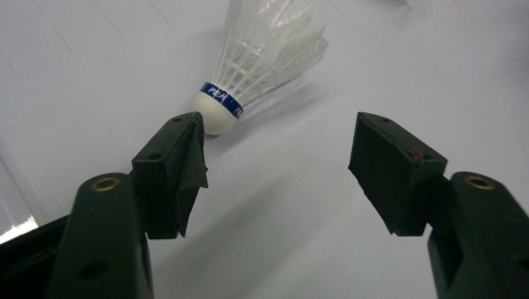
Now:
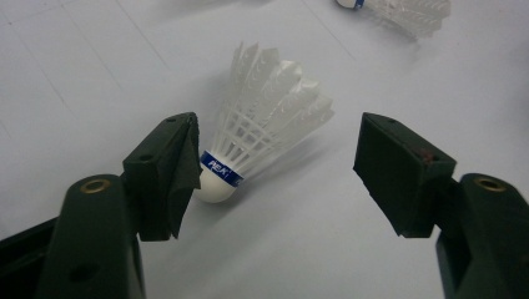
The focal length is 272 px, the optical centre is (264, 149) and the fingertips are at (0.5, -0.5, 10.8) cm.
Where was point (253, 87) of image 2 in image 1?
[248, 12]
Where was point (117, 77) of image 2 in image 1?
[121, 31]
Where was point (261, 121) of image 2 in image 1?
[257, 44]
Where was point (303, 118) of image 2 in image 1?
[298, 44]
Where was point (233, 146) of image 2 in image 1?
[232, 71]
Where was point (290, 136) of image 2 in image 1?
[286, 62]
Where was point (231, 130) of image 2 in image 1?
[229, 57]
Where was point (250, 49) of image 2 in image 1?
out of view
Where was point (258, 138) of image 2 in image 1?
[255, 63]
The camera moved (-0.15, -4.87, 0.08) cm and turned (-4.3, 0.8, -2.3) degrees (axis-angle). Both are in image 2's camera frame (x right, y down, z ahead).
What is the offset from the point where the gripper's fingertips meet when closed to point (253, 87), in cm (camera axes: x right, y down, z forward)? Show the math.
In image 1: (248, 12)
Lens distortion: small
Corrected for the turn = (248, 12) rotated by (4.3, -0.8, 2.3) degrees = (250, -15)
Disparity in y = -15 - 87 = -102 px
Pixels from centre = -15 - 149 = -164 px
Depth = (focal length * move down - pixels from centre * move ahead) / disparity = (272 * (-4.87) - (-164) * 0.08) / (-102) = (-1324.64 - (-13.12)) / (-102) = -1311.52 / (-102) = 12.9 cm
Right of the camera = (x - centre x) * depth / focal length = (253 - 264) * 12.9 / 272 = -0.5 cm
Down from the camera = (y - centre y) * depth / focal length = (87 - 149) * 12.9 / 272 = -2.9 cm
Offset = (right, down, depth) - fingertips = (-0.5, -2.9, 12.9) - (0.5, -0.5, 10.8) = (-1.0, -2.4, 2.1) cm
Between the fingers? no
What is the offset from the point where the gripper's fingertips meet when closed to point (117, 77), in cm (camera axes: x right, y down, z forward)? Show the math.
In image 1: (121, 31)
Lens distortion: small
Corrected for the turn = (121, 31) rotated by (4.3, -0.8, 2.3) degrees = (116, -1)
Disparity in y = -1 - 77 = -78 px
Pixels from centre = -1 - 149 = -150 px
Depth = (focal length * move down - pixels from centre * move ahead) / disparity = (272 * (-4.87) - (-150) * 0.08) / (-78) = (-1324.64 - (-12)) / (-78) = -1312.64 / (-78) = 16.8 cm
Right of the camera = (x - centre x) * depth / focal length = (117 - 264) * 16.8 / 272 = -9.1 cm
Down from the camera = (y - centre y) * depth / focal length = (77 - 149) * 16.8 / 272 = -4.4 cm
Offset = (right, down, depth) - fingertips = (-9.1, -4.4, 16.8) - (0.5, -0.5, 10.8) = (-9.6, -3.9, 6.0) cm
Between the fingers? no
